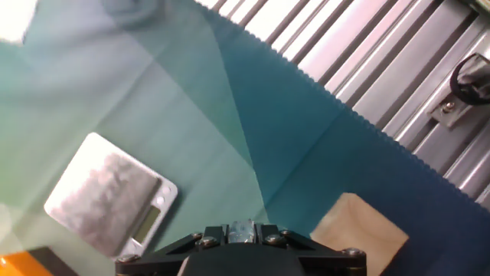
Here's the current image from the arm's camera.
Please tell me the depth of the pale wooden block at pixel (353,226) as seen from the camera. About 31.2 cm.
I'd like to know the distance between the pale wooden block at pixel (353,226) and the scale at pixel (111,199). About 25.9 cm.
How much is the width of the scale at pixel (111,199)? About 12.7 cm.
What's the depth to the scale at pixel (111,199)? About 38.8 cm.
